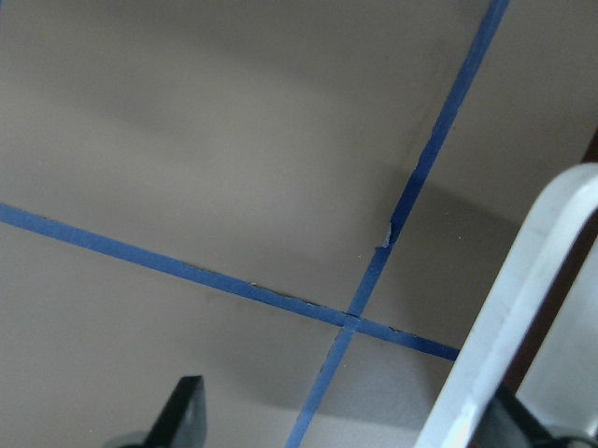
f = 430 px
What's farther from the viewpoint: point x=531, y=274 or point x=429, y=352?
It's point x=429, y=352.
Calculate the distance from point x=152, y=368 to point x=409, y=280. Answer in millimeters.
Around 173 millimeters.
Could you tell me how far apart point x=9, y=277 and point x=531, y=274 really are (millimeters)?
roughly 262 millimeters
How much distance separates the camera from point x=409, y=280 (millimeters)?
Around 282 millimeters.
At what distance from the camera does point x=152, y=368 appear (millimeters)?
Looks like 273 millimeters.
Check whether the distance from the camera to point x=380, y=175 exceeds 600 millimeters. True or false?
false
